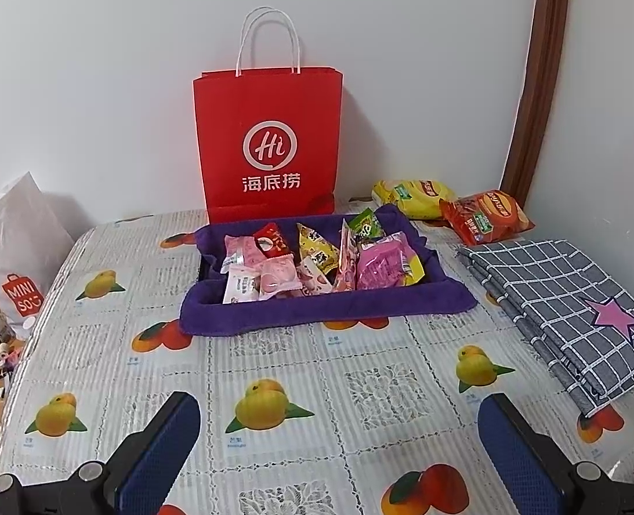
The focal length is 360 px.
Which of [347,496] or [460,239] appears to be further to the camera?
[460,239]

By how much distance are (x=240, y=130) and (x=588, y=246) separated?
2.336ft

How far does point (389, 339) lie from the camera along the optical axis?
0.416 metres

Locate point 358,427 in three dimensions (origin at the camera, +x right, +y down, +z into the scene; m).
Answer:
(0.039, 0.162, 0.311)

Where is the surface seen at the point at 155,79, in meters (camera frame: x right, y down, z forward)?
(-0.293, -0.326, 0.538)

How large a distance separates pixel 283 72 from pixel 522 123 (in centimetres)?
57.1

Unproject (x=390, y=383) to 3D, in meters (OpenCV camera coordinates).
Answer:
(0.078, 0.133, 0.358)

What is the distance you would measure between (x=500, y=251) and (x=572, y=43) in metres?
0.533

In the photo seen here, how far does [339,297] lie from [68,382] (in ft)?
1.161

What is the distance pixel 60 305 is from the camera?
0.446m

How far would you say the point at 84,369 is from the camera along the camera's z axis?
1.161 feet

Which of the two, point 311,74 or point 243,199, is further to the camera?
point 243,199

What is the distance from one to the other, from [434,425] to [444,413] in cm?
1.9

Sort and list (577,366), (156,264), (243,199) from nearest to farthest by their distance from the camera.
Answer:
(577,366) → (156,264) → (243,199)

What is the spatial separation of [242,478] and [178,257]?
38.3 cm

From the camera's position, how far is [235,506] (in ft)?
0.785

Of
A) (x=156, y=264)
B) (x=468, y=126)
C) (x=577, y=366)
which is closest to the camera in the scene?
(x=577, y=366)

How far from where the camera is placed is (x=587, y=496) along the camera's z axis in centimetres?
4.6

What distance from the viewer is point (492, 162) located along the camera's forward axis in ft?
2.559

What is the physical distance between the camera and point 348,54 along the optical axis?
58.5 centimetres

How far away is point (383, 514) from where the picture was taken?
23.5 cm

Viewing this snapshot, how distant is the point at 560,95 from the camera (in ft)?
1.985

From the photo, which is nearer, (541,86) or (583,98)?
(583,98)
